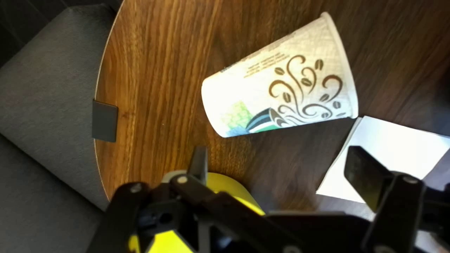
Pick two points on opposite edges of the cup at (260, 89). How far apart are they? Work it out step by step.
Real size: about 11.4 cm
Edge pixels: (204, 107), (348, 62)
Size in pixels = sqrt((348 - 204)^2 + (107 - 62)^2) = 151 px
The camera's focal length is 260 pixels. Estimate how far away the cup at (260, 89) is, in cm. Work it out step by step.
Distance = focal length * real size / size in pixels = 260 * 11.4 / 151 = 19.6 cm
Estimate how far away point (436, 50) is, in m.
0.249
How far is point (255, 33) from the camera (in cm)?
24.5
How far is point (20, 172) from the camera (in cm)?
115.7
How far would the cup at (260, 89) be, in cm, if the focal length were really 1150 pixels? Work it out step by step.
Distance = focal length * real size / size in pixels = 1150 * 11.4 / 151 = 86.8 cm
